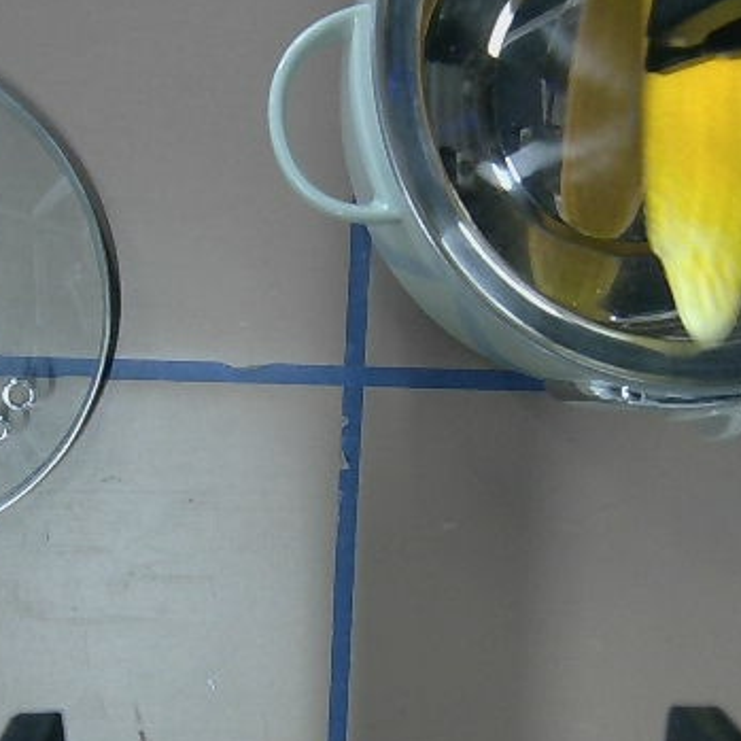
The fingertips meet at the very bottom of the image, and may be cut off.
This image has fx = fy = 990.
Question: Please say if the pot near 459,105 is on the left or right of the tool. Tell me briefly.
Answer: From what I can see, right.

Question: In the wrist image, what vertical offset does the pot near 459,105 have from the end effector's pointing axis, in centimetres? Answer in a sentence.
Answer: Jog 14.7 cm up.

Question: Moving forward 80 cm along where it's aimed, does the hand stay short of the pot near 459,105?
Answer: no

